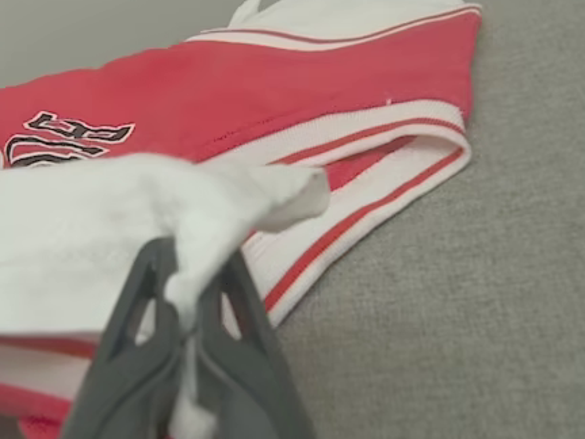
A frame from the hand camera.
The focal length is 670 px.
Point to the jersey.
(152, 117)
